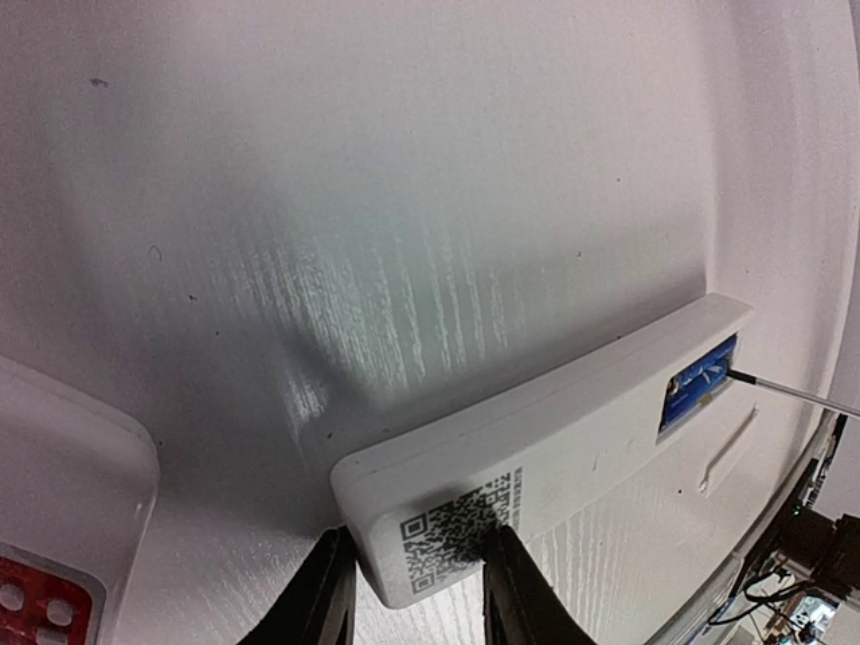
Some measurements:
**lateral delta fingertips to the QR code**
6 millimeters to the right.

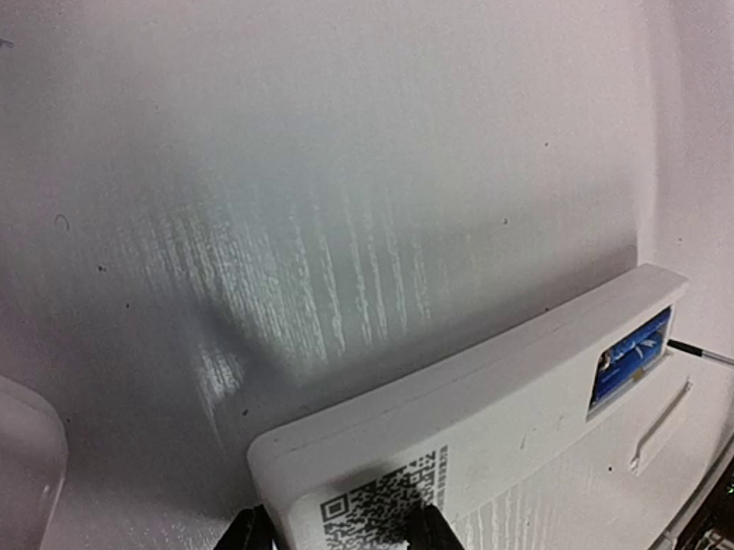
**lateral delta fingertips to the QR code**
6 millimeters to the right.

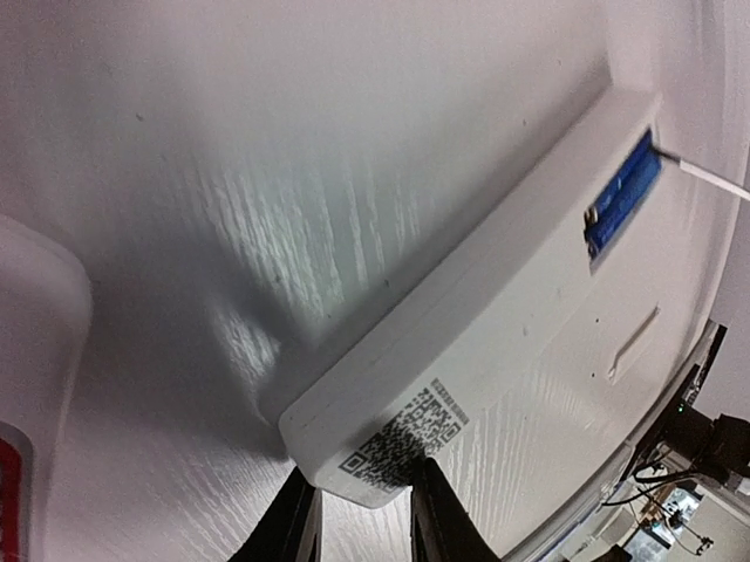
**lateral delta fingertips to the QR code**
15 millimeters to the right.

